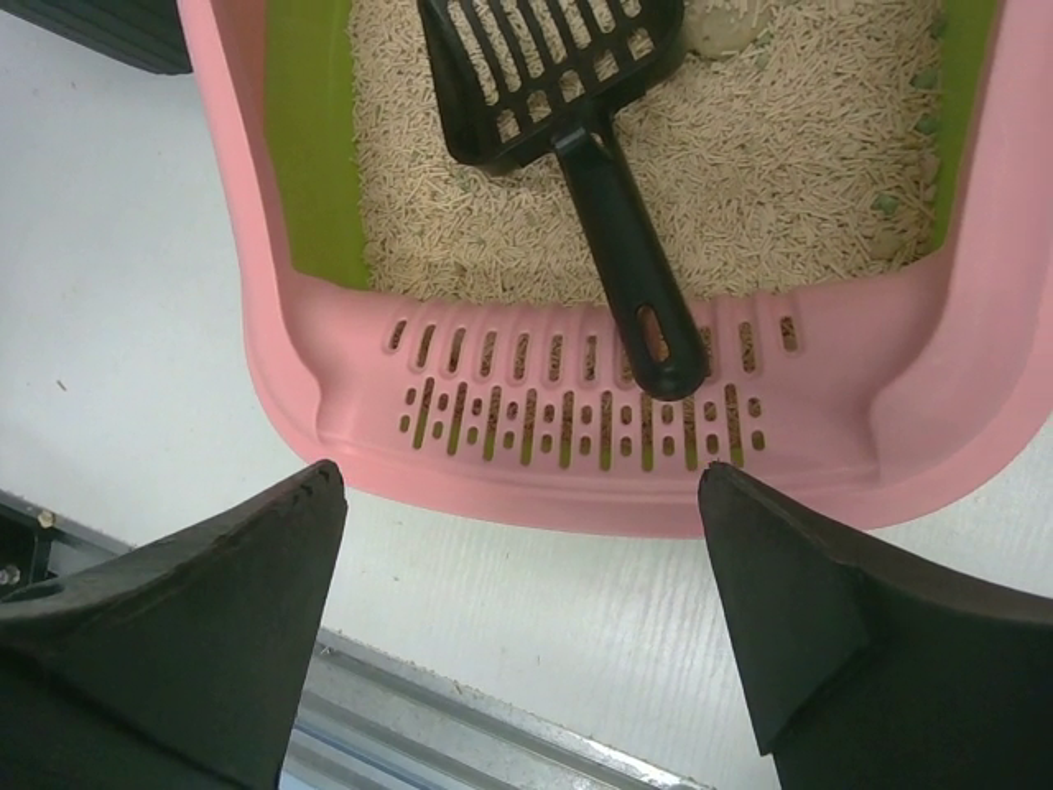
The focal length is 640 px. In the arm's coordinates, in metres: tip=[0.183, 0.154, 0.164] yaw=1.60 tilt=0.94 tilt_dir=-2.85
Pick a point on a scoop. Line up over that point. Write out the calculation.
Scoop: pixel (535, 74)
Spot straight below the gripper: (583, 457)
Offset right in the image ≈ -0.040 m
Offset up in the image ≈ 0.162 m
Image right, in the arm's axes = (cos(yaw), sin(yaw)) = (cos(1.60), sin(1.60)) = (-0.029, 1.000)
Image up, in the arm's axes = (-sin(yaw), cos(yaw)) = (-1.000, -0.029)
Move = offset right * image right + offset up * image up = -0.040 * (-0.029, 1.000) + 0.162 * (-1.000, -0.029) = (-0.161, -0.045) m
Goal = tip + move = (0.183, 0.154) + (-0.161, -0.045) = (0.022, 0.109) m
Distance to move = sqrt((-0.161)^2 + (-0.045)^2) = 0.167 m
Lined up to begin with (within 0.02 m)? 0.167 >= 0.02, so no
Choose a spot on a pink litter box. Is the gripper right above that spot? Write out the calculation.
Pink litter box: pixel (876, 395)
Spot straight below the gripper: (583, 457)
Offset right in the image ≈ 0.082 m
Offset up in the image ≈ 0.019 m
Image right, in the arm's axes = (cos(yaw), sin(yaw)) = (cos(1.60), sin(1.60)) = (-0.029, 1.000)
Image up, in the arm's axes = (-sin(yaw), cos(yaw)) = (-1.000, -0.029)
Move = offset right * image right + offset up * image up = 0.082 * (-0.029, 1.000) + 0.019 * (-1.000, -0.029) = (-0.021, 0.081) m
Goal = tip + move = (0.183, 0.154) + (-0.021, 0.081) = (0.162, 0.235) m
Distance to move = sqrt((-0.021)^2 + 0.081^2) = 0.084 m
Lined up (within 0.02 m)? 0.084 >= 0.02, so no
